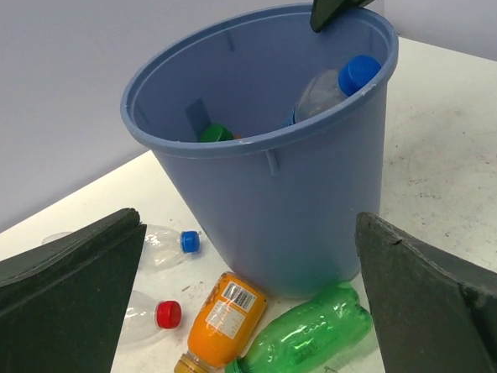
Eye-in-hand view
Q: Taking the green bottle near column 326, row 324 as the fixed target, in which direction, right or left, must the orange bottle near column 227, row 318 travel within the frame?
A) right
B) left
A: A
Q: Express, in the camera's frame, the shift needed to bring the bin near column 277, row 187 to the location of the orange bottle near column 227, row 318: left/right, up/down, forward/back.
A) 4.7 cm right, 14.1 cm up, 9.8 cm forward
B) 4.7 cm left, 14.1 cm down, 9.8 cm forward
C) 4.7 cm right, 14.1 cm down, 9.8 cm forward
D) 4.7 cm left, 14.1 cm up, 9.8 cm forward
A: B
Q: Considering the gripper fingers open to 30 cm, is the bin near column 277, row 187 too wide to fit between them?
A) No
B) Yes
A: A
